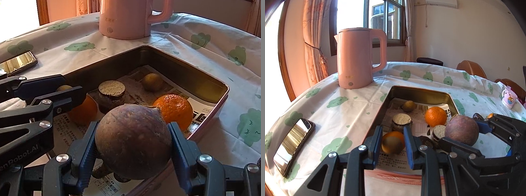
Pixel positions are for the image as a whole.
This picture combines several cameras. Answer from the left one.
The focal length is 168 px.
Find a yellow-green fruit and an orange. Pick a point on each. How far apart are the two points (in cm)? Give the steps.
Yellow-green fruit: at (152, 82), depth ≈ 22.7 cm
Orange: at (84, 109), depth ≈ 17.3 cm
Difference across the image ≈ 8.3 cm
Depth difference = 22.7 - 17.3 = 5.4 cm
Total distance = √(difference across the image² + depth difference²) = √(8.3² + 5.4²) = 9.9 cm
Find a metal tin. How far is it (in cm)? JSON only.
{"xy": [219, 104], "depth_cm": 15.8}
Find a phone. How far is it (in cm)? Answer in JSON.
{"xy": [18, 63], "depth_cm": 28.7}
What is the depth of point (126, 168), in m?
0.081
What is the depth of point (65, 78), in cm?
19.1
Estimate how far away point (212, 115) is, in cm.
15.0
